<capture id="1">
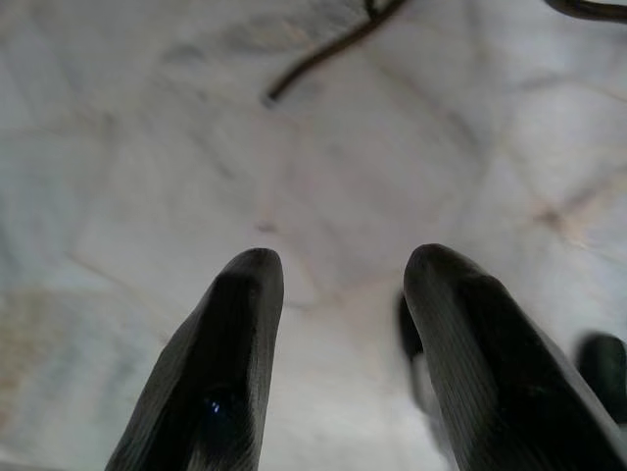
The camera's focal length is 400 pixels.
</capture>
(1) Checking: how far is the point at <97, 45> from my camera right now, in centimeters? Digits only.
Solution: 81.0
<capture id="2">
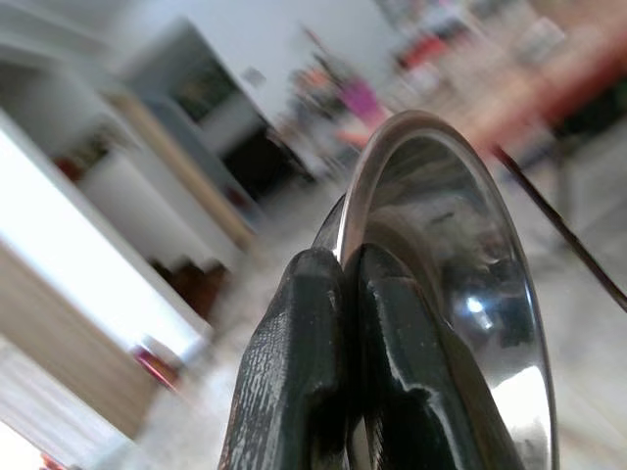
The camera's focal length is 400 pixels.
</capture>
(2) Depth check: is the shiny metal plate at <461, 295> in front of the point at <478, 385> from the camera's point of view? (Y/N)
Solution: N
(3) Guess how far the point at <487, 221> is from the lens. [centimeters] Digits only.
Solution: 19.5
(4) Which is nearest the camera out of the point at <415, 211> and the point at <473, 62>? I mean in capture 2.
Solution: point at <415, 211>
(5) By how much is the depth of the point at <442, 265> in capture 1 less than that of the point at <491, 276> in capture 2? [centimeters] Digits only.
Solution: 11.8
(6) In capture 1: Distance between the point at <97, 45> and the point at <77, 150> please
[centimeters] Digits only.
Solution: 22.3
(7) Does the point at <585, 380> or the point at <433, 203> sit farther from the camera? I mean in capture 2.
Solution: point at <585, 380>
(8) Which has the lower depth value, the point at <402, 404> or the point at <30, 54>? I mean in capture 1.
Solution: point at <402, 404>
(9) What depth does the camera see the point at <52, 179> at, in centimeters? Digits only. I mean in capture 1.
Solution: 80.4
